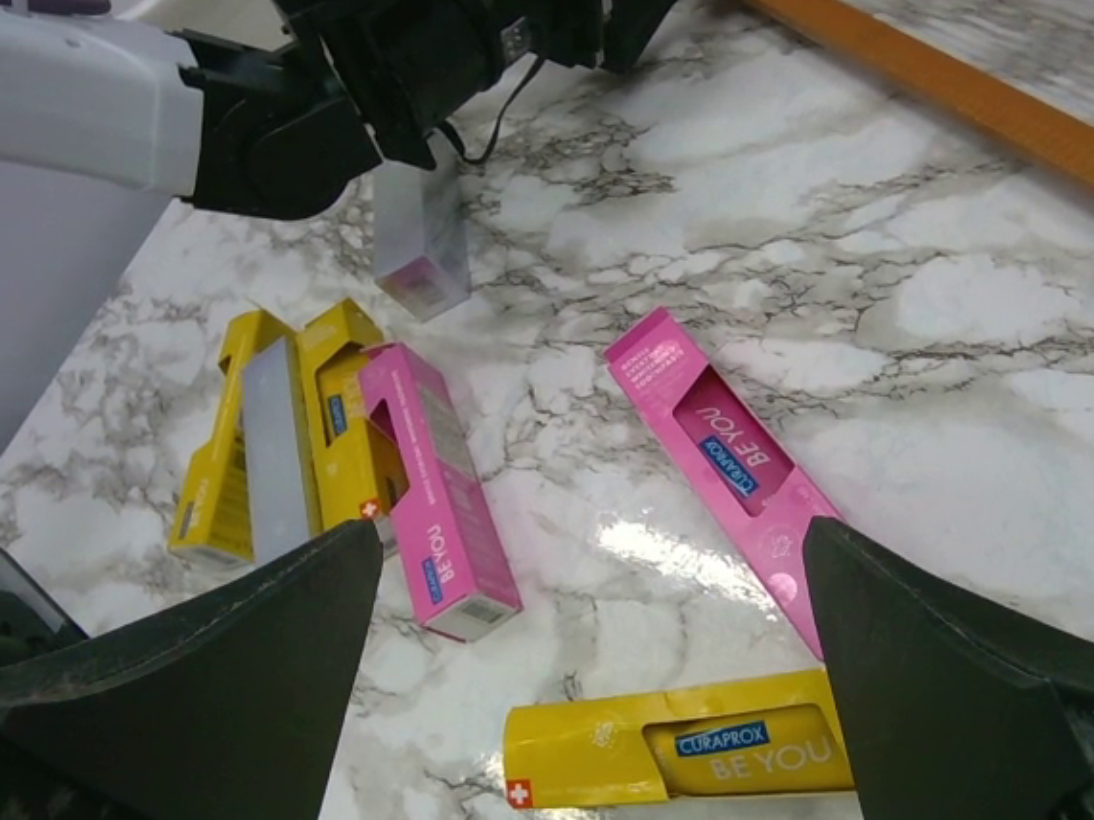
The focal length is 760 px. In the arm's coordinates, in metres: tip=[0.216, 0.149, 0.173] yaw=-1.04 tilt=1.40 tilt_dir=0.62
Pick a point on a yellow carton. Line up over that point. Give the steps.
Yellow carton: at (752, 738)
Going straight down, the gripper lands at: (771, 662)
Gap right in the image ≈ -0.010 m
Gap up in the image ≈ -0.022 m
Image right, in the arm's axes = (cos(yaw), sin(yaw)) = (cos(-1.04), sin(-1.04)) = (0.506, -0.862)
Image up, in the arm's axes = (-sin(yaw), cos(yaw)) = (0.862, 0.506)
Move = gap right × image right + gap up × image up = -0.010 × (0.506, -0.862) + (-0.022) × (0.862, 0.506) = (-0.024, -0.003) m
New position = tip + move = (0.216, 0.149) + (-0.024, -0.003) = (0.192, 0.146) m
Distance to move = √((-0.024)² + (-0.003)²) = 0.024 m
Already lined up (within 0.02 m)? 0.024 ≥ 0.02, so no
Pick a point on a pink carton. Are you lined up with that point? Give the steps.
Pink carton: at (763, 499)
Going straight down, the gripper lands at: (771, 662)
Gap right in the image ≈ 0.003 m
Gap up in the image ≈ 0.060 m
Image right, in the arm's axes = (cos(yaw), sin(yaw)) = (cos(-1.04), sin(-1.04)) = (0.506, -0.862)
Image up, in the arm's axes = (-sin(yaw), cos(yaw)) = (0.862, 0.506)
Move = gap right × image right + gap up × image up = 0.003 × (0.506, -0.862) + 0.060 × (0.862, 0.506) = (0.053, 0.028) m
New position = tip + move = (0.216, 0.149) + (0.053, 0.028) = (0.269, 0.177) m
Distance to move = √(0.053² + 0.028²) = 0.060 m
Lined up (within 0.02 m)? 0.060 ≥ 0.02, so no
